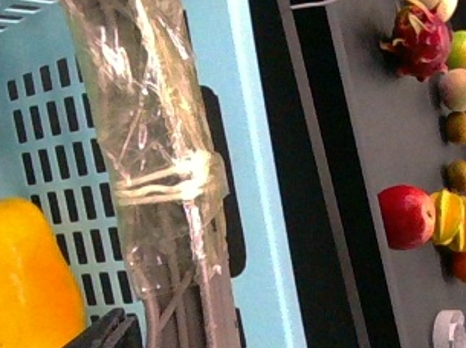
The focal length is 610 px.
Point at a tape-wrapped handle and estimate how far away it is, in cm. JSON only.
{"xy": [141, 142], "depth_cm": 10.0}
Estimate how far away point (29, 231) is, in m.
0.367
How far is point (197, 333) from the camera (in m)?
0.104
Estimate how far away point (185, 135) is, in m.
0.103
